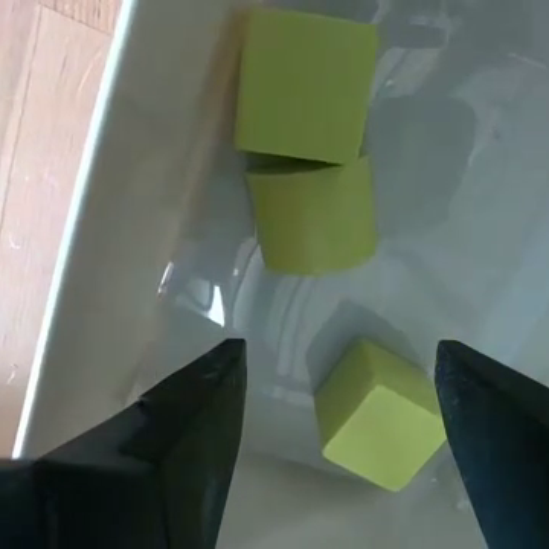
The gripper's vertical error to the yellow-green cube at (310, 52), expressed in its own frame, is 0.065 m up.
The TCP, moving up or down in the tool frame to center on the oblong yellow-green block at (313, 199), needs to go 0.031 m up.
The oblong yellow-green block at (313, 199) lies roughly 0.043 m from the fingertips.
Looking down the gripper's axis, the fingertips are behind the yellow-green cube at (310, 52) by 0.020 m.
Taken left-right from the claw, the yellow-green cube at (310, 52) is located 0.009 m to the left.
